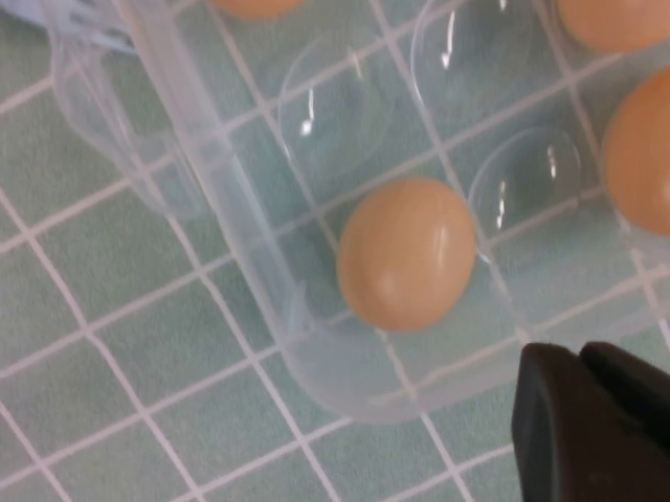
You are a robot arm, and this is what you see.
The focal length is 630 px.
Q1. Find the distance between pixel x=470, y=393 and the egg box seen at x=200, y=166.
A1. Just about 12.9 cm.

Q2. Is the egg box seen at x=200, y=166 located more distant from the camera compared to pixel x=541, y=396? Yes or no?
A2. Yes

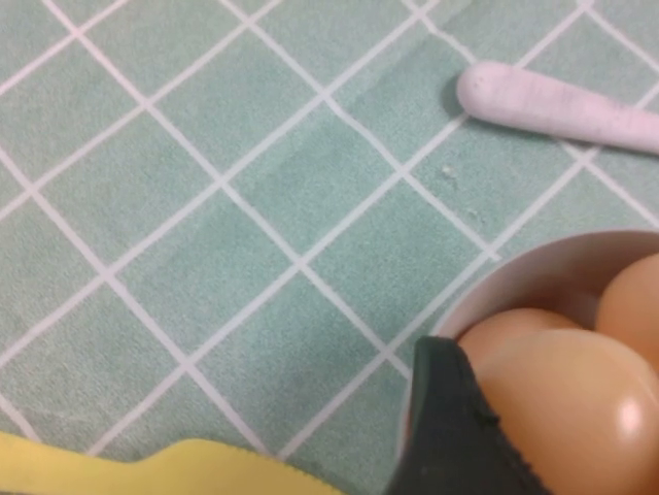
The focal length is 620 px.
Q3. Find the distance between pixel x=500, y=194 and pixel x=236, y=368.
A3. Just about 10.6 cm.

